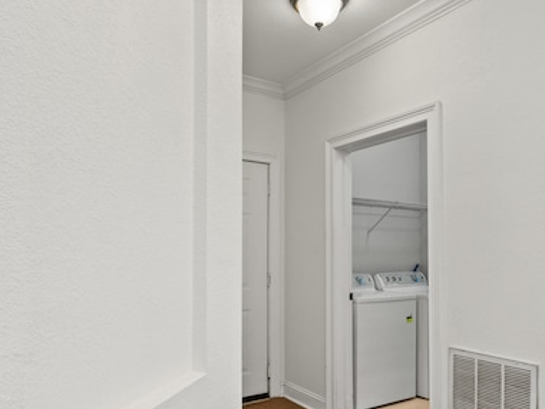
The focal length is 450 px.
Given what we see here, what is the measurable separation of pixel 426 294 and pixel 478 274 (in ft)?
5.15

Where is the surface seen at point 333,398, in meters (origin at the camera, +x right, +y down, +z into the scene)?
(0.47, 1.49, 3.28)

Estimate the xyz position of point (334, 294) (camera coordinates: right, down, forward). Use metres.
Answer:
(0.49, 0.70, 3.37)

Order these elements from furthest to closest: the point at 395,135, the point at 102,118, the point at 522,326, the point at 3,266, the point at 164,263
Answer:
the point at 395,135 > the point at 522,326 > the point at 164,263 > the point at 102,118 > the point at 3,266

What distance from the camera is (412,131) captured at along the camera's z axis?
294cm

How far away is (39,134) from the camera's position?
951 mm

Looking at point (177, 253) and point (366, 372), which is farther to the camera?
point (366, 372)

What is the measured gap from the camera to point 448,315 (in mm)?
2468

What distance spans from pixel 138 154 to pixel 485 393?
6.96 ft

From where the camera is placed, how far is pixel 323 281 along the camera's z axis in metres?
3.49

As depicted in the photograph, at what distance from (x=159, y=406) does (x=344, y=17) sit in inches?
103

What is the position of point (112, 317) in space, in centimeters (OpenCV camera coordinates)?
(-40, 29, 114)

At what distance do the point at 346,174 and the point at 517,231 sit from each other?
5.04 ft

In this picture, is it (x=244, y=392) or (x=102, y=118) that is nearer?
(x=102, y=118)

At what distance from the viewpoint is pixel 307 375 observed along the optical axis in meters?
3.59

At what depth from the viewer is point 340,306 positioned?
3.37 meters

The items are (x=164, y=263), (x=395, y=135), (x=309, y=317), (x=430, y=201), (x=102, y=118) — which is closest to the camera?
(x=102, y=118)

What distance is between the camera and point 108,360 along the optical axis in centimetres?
111

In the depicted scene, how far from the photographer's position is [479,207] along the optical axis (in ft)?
7.73

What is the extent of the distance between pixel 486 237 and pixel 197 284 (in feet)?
5.23

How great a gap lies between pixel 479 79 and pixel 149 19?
181 centimetres

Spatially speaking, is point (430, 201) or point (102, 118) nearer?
point (102, 118)

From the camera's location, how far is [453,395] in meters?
2.42
